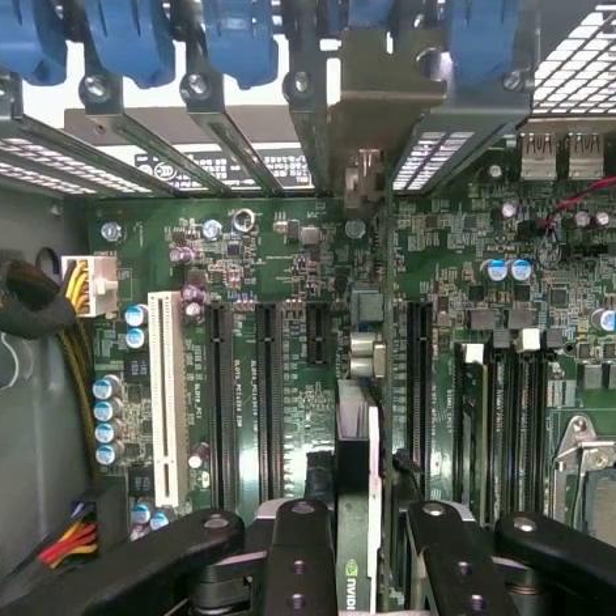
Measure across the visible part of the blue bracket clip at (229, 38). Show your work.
Real size ≈ 1.1 cm
Opposite edges: (205, 40), (272, 35)
Size in the image = √((272 - 205)² + (40 - 35)²) = 67 px
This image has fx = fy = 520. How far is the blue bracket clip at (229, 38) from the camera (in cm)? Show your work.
Distance from the camera = focal length · real size / size in the image = 520 · 1.1 / 67 = 8.5 cm
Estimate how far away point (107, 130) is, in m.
0.118
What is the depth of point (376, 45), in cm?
9.5
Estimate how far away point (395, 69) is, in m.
0.096
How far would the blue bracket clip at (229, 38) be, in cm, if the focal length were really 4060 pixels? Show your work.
Distance from the camera = focal length · real size / size in the image = 4060 · 1.1 / 67 = 66.7 cm
